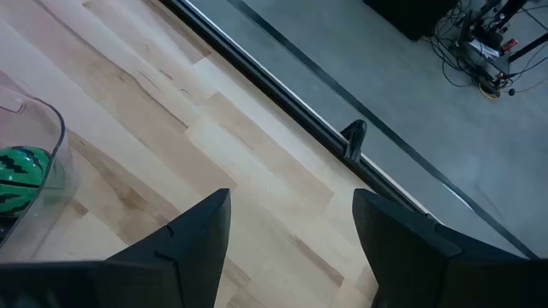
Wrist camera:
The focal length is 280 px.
how far is the small watermelon located at (23, 159) off the gripper centerline, left or right (cm)? Round it. Digits only. Use signs: + is left. Answer: 22
Measured only along the gripper's pointing direction, how far away from the fingertips is the small watermelon located at (23, 159) (cm)? Round it. Digits only. Answer: 12
